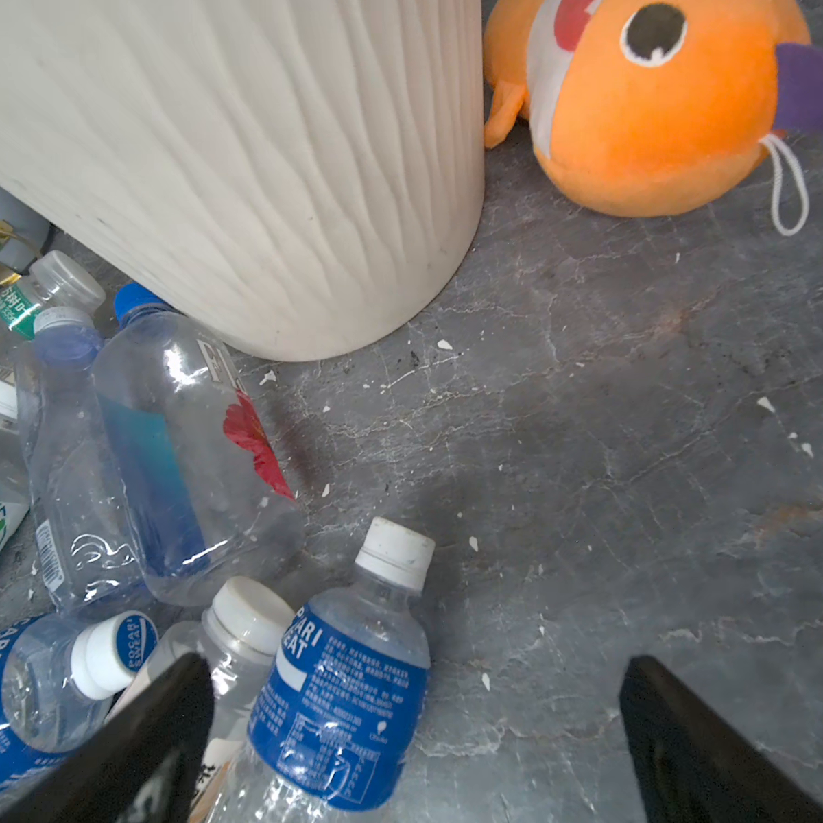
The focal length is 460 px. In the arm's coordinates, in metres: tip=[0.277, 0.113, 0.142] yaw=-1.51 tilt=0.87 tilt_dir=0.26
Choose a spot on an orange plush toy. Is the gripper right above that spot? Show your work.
Orange plush toy: pixel (655, 92)
Spot straight below the gripper: (478, 636)
Offset right in the image ~ 0.091 m
Offset up in the image ~ 0.188 m
Image right, in the arm's axes = (cos(yaw), sin(yaw)) = (cos(-1.51), sin(-1.51)) = (0.061, -0.998)
Image up, in the arm's axes = (-sin(yaw), cos(yaw)) = (0.998, 0.061)
Move = offset right * image right + offset up * image up = 0.091 * (0.061, -0.998) + 0.188 * (0.998, 0.061) = (0.193, -0.079) m
New position = tip + move = (0.277, 0.113) + (0.193, -0.079) = (0.470, 0.034) m
Length of the move = sqrt(0.193**2 + (-0.079)**2) = 0.209 m
Lined up (within 0.02 m)? 0.209 >= 0.02, so no
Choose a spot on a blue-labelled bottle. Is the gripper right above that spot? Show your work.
Blue-labelled bottle: pixel (335, 715)
Spot straight below the gripper: (478, 636)
Offset right in the image ~ -0.044 m
Offset up in the image ~ -0.021 m
Image right, in the arm's axes = (cos(yaw), sin(yaw)) = (cos(-1.51), sin(-1.51)) = (0.061, -0.998)
Image up, in the arm's axes = (-sin(yaw), cos(yaw)) = (0.998, 0.061)
Move = offset right * image right + offset up * image up = -0.044 * (0.061, -0.998) + (-0.021) * (0.998, 0.061) = (-0.024, 0.043) m
New position = tip + move = (0.277, 0.113) + (-0.024, 0.043) = (0.253, 0.156) m
Length of the move = sqrt((-0.024)**2 + 0.043**2) = 0.049 m
Lined up (within 0.02 m)? 0.049 >= 0.02, so no
